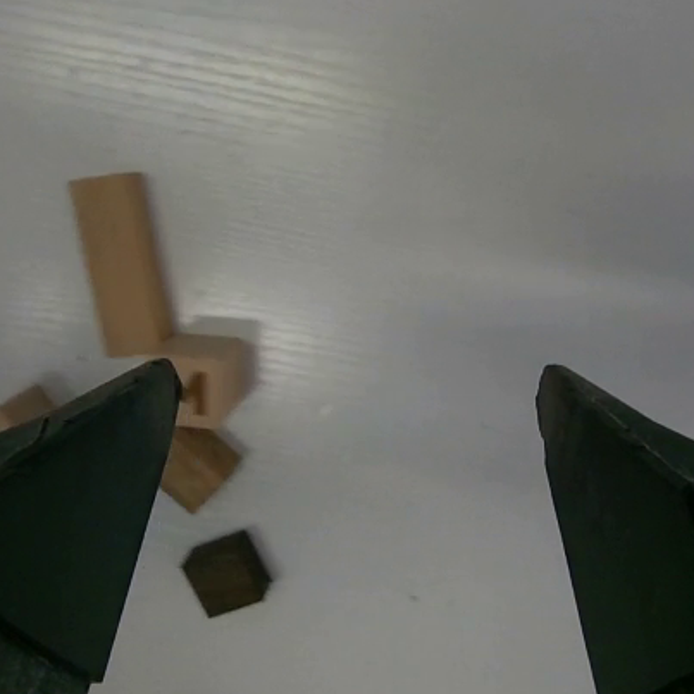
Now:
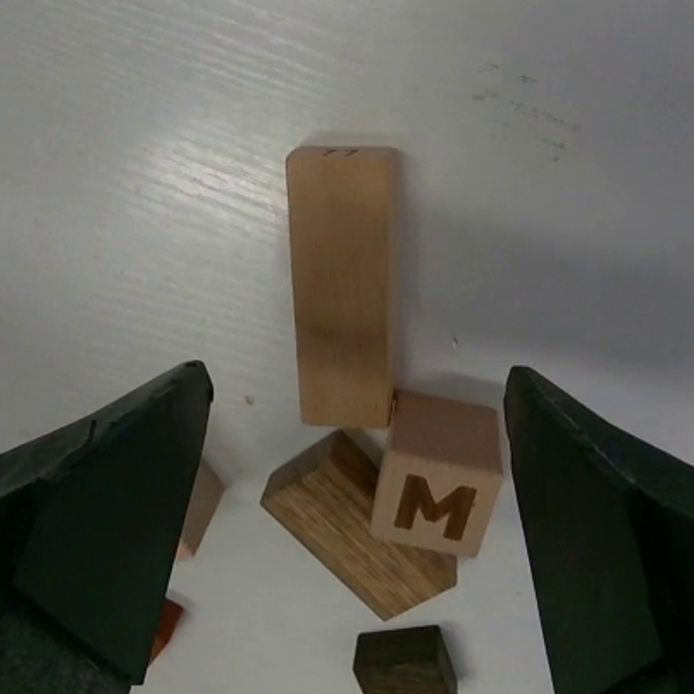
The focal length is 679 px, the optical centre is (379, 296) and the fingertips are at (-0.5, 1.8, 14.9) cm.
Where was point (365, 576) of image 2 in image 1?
[171, 475]
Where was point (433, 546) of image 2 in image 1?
[191, 423]
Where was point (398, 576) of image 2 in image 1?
[191, 471]
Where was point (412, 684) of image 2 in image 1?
[225, 574]
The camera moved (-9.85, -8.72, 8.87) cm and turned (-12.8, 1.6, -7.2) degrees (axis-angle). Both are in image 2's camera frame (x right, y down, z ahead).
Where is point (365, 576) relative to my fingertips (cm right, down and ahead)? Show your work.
In image 1: (171, 475)
Lens distortion: small
With the camera's turn undone = (171, 475) rotated by (12.8, -1.6, 7.2) degrees = (145, 293)
Shift in y = 293 - 576 = -283 px
Pixels from centre = 293 - 296 = -3 px
Depth = (focal length * move down - pixels from centre * move ahead) / shift = (679 * (-8.72) - (-3) * 8.87) / (-283) = (-5920.88 - (-26.61)) / (-283) = -5894.27 / (-283) = 20.8 cm
Right of the camera = (x - centre x) * depth / focal length = (365 - 379) * 20.8 / 679 = -0.4 cm
Down from the camera = (y - centre y) * depth / focal length = (576 - 296) * 20.8 / 679 = 8.6 cm
From the fingertips = (right, down, depth) - fingertips = (-0.4, 8.6, 20.8) - (-0.5, 1.8, 14.9) = (0.1, 6.8, 5.9) cm
Between the fingers? no
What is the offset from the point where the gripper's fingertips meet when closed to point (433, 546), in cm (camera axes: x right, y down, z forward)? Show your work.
In image 1: (191, 423)
Lens distortion: small
With the camera's turn undone = (191, 423) rotated by (12.8, -1.6, 7.2) degrees = (168, 245)
Shift in y = 245 - 546 = -301 px
Pixels from centre = 245 - 296 = -51 px
Depth = (focal length * move down - pixels from centre * move ahead) / shift = (679 * (-8.72) - (-51) * 8.87) / (-301) = (-5920.88 - (-452.37)) / (-301) = -5468.51 / (-301) = 18.2 cm
Right of the camera = (x - centre x) * depth / focal length = (433 - 379) * 18.2 / 679 = 1.4 cm
Down from the camera = (y - centre y) * depth / focal length = (546 - 296) * 18.2 / 679 = 6.7 cm
From the fingertips = (right, down, depth) - fingertips = (1.4, 6.7, 18.2) - (-0.5, 1.8, 14.9) = (1.9, 4.9, 3.3) cm
Between the fingers? no
